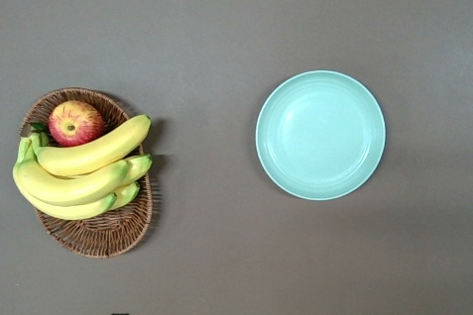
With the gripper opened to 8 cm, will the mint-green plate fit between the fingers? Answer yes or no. no
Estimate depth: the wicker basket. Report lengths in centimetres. 66.2 cm
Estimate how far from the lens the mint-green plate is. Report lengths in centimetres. 61.0 cm
